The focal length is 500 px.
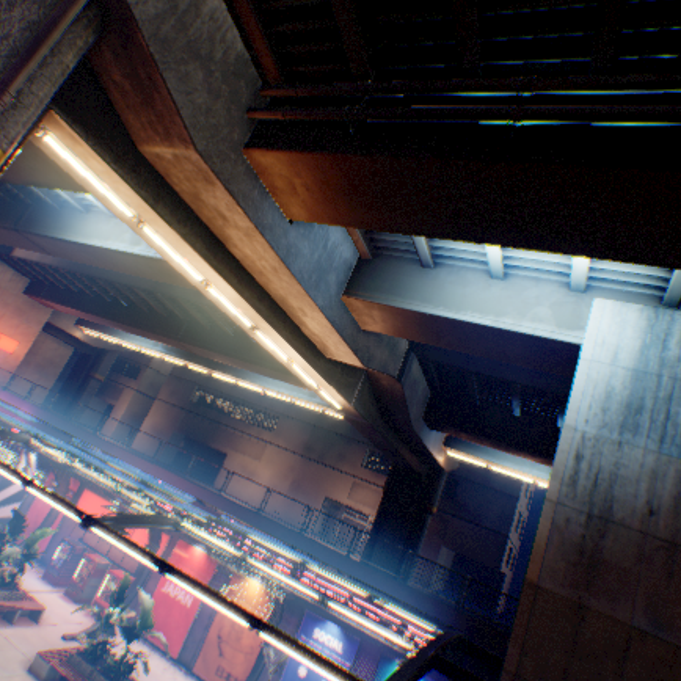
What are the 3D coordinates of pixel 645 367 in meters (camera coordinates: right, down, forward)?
(6.09, 0.53, 10.27)

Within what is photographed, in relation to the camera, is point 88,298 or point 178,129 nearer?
point 178,129

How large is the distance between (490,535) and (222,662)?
24200 mm

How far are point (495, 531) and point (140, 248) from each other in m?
34.3

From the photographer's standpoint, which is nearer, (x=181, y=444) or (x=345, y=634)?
(x=345, y=634)

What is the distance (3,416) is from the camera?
76.0ft

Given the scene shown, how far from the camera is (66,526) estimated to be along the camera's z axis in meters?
27.8

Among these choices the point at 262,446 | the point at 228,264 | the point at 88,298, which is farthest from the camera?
the point at 262,446

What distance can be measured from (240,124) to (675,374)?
375 inches

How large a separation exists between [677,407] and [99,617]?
19.3 meters

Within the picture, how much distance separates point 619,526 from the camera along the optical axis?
367 inches

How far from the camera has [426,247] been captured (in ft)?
39.5

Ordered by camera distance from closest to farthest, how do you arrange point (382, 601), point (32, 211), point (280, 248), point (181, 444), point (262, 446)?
1. point (280, 248)
2. point (382, 601)
3. point (32, 211)
4. point (262, 446)
5. point (181, 444)

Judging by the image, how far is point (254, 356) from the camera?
27448mm

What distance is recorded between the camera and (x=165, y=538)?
82.6ft

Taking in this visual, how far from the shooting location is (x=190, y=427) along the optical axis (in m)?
53.3

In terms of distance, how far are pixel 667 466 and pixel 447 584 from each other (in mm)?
41503

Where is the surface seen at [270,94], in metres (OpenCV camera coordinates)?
(-1.26, -4.42, 8.82)

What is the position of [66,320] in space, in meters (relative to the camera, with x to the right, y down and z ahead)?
(-22.76, -1.68, 40.94)

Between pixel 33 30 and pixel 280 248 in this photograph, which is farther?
pixel 280 248

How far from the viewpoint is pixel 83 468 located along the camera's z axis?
51.5ft

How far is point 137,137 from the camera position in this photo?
8356 millimetres

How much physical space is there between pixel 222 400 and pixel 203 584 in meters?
45.8
